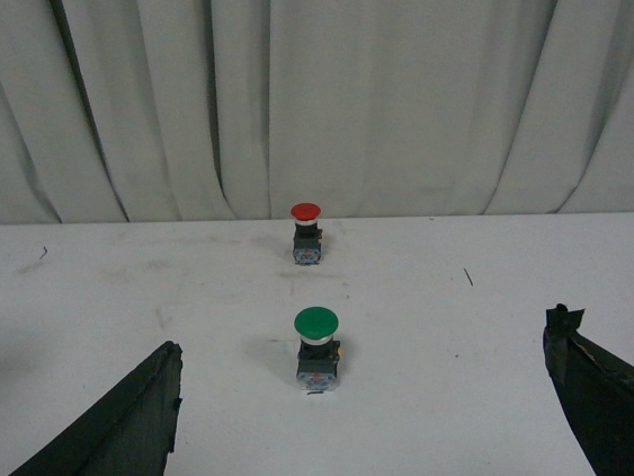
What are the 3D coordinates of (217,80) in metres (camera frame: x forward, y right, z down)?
(0.571, -0.126, -0.201)

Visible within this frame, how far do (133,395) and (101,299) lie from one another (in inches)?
20.44

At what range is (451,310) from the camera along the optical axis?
51.3 centimetres

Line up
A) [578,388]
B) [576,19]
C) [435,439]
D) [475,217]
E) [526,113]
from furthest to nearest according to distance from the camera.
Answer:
[475,217]
[526,113]
[576,19]
[435,439]
[578,388]

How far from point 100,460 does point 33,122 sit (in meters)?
0.663

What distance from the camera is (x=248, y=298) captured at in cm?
54.0

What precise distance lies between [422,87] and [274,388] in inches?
16.31

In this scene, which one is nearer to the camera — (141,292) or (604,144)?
(141,292)

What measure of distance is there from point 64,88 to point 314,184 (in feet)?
1.171

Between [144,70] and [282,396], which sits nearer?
[282,396]

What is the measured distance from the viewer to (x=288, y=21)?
53.3cm

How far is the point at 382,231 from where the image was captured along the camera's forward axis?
26.43 inches

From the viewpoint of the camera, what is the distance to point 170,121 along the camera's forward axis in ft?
1.949

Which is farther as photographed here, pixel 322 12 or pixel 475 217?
pixel 475 217

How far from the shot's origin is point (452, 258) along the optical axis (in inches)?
23.83

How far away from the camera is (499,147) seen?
631 millimetres

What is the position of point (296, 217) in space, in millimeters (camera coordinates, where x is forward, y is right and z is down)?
(562, -25, -26)

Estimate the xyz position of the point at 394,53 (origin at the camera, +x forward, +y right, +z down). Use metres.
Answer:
(0.561, 0.097, -0.230)

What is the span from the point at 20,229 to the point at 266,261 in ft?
1.366

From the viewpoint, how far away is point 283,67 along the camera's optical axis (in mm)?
562

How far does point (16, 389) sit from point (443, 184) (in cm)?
58.3

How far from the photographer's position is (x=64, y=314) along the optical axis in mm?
520

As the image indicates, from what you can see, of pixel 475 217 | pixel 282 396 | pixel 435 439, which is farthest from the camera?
pixel 475 217
